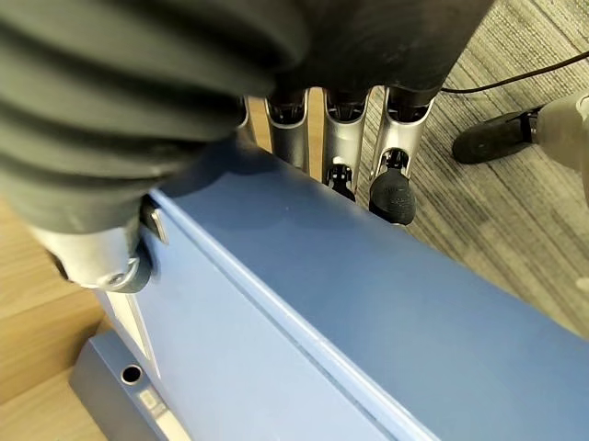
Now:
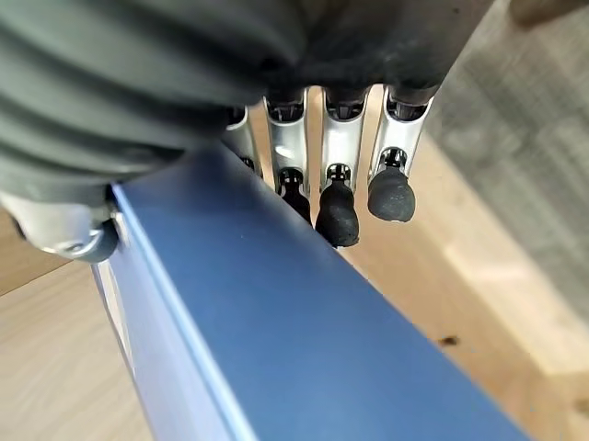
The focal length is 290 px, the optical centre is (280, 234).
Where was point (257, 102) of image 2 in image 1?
on the gripper
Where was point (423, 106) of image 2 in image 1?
on the gripper
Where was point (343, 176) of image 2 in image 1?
on the gripper
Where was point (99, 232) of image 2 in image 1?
on the gripper
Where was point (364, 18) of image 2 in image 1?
on the gripper
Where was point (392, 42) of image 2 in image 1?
on the gripper
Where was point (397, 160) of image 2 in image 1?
on the gripper
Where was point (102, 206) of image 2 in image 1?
on the gripper
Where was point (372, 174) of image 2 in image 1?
on the gripper
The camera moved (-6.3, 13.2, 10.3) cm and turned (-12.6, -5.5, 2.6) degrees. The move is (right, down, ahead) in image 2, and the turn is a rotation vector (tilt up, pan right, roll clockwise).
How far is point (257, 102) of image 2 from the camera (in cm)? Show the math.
In image 1: it moves with the camera, so can't triangulate
Depth ≈ 7.1 cm
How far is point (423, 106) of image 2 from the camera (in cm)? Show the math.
In image 1: it moves with the camera, so can't triangulate
Depth ≈ 11.3 cm
